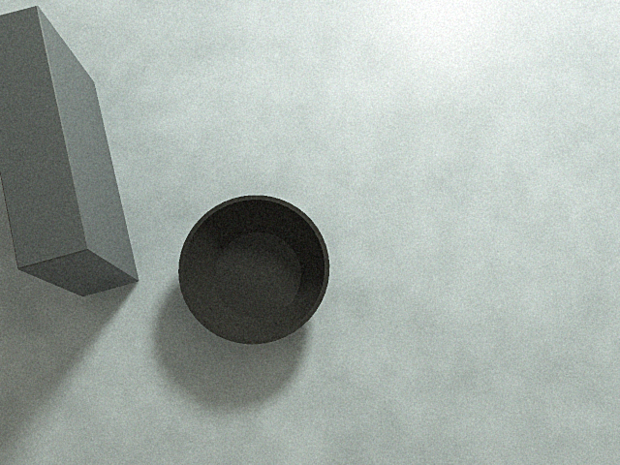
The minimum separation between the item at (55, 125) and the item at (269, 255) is 4 centimetres.
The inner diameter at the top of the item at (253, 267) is 10 centimetres.
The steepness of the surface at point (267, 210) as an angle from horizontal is 60 deg.
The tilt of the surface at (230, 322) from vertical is 35 deg.
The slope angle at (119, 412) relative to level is 0 deg.
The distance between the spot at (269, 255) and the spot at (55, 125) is 18 centimetres.
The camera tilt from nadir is 13 deg.
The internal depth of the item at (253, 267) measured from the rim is 3 centimetres.
